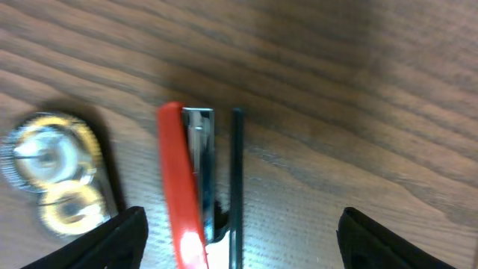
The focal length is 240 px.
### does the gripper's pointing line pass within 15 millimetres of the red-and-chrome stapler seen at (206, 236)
No.

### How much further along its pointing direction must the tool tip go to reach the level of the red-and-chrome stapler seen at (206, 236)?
15 millimetres.

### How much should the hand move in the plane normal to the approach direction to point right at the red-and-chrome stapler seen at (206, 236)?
Left 16 millimetres, then down 26 millimetres.

